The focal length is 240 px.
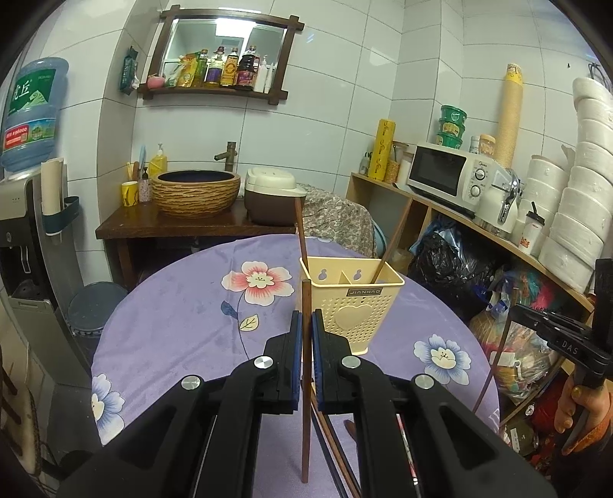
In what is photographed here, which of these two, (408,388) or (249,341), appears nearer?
(408,388)

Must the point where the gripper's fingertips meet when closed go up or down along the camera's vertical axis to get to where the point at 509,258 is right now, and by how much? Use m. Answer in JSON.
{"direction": "up", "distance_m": 0.031}

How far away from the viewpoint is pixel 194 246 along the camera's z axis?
1.01 meters

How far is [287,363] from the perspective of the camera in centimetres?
7.7

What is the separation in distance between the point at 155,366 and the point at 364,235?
952mm

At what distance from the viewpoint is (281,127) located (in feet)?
3.65

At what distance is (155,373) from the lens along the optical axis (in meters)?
0.26

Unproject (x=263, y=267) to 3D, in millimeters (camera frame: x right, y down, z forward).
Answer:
(-109, 25, 573)

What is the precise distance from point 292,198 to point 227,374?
64.0 cm

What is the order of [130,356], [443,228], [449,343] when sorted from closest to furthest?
1. [130,356]
2. [449,343]
3. [443,228]

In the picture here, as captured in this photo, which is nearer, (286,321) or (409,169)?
(286,321)

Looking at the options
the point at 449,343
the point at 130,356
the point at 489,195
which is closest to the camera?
the point at 130,356

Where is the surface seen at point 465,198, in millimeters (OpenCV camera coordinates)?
(651, -243, 789)

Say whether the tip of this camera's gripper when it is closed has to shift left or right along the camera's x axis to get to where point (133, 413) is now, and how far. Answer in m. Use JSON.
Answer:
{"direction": "left", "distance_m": 0.223}

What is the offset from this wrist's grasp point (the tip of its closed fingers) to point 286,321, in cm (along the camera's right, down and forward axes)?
(-3.9, 8.3, 29.3)

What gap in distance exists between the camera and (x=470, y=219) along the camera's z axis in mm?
743

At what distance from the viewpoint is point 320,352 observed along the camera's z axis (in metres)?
0.08

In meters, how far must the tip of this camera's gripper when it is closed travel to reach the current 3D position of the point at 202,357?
0.27

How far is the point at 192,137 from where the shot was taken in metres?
0.97

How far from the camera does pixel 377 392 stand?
60 mm

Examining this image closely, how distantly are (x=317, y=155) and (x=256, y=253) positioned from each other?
2.914 feet

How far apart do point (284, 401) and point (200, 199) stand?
81.8 cm

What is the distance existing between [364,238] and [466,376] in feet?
2.55

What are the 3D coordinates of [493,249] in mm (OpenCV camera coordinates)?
(709, -31, 690)

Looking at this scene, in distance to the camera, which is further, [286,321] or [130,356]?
[286,321]

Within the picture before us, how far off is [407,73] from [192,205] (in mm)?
1460

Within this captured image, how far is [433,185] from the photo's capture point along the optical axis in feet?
3.11
